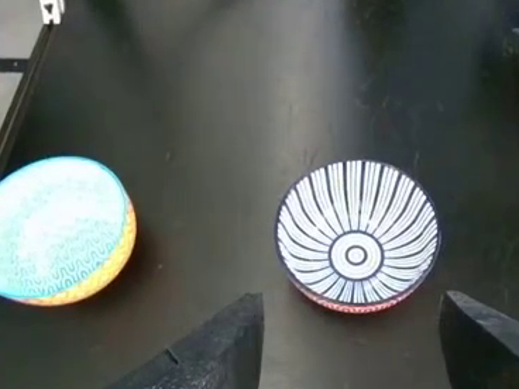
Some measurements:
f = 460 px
If the gripper is at the image centre, which way, right or left, must it move in the image to get away from the light-blue bowl at (47, 231)?
right

Which way should the camera turn, right or left, for the blue-grey radial bowl at (357, 248) to still be visible after whatever is at the centre of the current view has left the frame?
right

If the photo were rotated 180 degrees, which side would the light-blue bowl at (47, 231) end up on, left or right?
right

